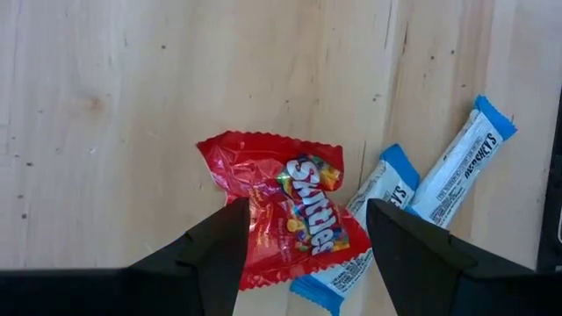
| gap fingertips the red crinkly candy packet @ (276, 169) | 2 centimetres |
